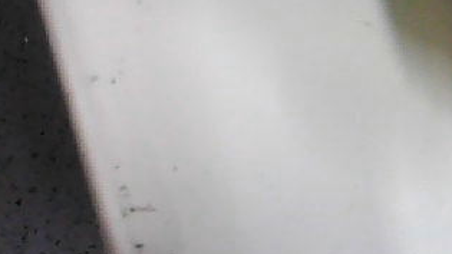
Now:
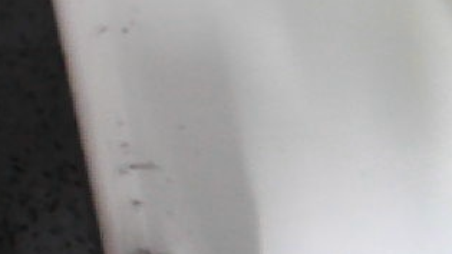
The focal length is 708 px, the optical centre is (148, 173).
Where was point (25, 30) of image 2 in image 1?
[4, 223]
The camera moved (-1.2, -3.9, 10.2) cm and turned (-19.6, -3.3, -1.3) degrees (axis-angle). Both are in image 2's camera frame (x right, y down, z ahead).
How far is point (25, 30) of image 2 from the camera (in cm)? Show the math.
Match in image 1: (4, 223)
Lens distortion: small
Without the rotation = (4, 223) rotated by (19.6, 3.3, 1.3) degrees = (44, -26)
Disparity in y = -26 − 30 = -56 px
Pixels from centre = -26 − 173 = -199 px
Depth = (focal length × move down − pixels from centre × move ahead) / disparity = (708 × (-3.9) − (-199) × 10.2) / (-56) = (-2761.2 − (-2029.8)) / (-56) = -731.4 / (-56) = 13.1 cm
